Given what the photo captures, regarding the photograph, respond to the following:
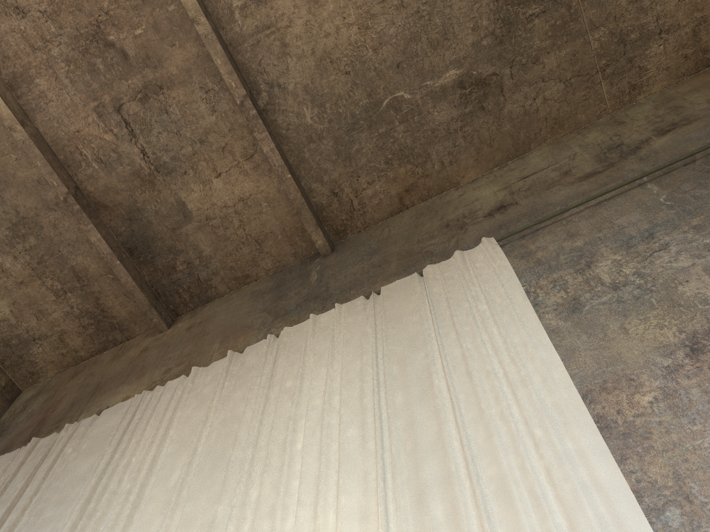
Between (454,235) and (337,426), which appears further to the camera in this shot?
(454,235)

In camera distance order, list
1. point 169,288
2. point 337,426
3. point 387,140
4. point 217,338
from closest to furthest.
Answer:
1. point 337,426
2. point 217,338
3. point 387,140
4. point 169,288

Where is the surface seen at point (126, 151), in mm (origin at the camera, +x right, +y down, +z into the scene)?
(-3542, -1758, 10240)

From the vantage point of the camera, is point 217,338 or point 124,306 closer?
point 217,338

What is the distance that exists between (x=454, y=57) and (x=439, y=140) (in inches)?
46.4

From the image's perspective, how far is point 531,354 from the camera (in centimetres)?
527

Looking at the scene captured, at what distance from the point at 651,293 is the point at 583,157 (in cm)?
390

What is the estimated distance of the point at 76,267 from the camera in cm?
1097

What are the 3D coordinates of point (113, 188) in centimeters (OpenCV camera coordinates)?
(-386, -121, 1047)

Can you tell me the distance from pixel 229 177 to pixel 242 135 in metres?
0.70

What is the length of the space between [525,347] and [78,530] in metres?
4.69

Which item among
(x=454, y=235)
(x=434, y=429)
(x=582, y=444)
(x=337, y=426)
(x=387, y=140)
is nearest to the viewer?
(x=582, y=444)

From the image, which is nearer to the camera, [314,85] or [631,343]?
[631,343]

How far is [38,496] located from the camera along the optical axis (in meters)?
7.29

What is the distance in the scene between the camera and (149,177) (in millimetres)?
10392

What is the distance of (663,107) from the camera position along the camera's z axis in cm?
923

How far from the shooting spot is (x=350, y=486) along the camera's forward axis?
190 inches

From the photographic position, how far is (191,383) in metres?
8.04

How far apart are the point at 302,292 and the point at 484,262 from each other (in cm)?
323

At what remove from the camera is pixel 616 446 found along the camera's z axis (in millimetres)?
4189

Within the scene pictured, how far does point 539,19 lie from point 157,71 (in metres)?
5.53

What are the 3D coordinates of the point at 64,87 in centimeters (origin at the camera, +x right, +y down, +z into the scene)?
(-430, -261, 989)

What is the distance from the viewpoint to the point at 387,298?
7.58 meters
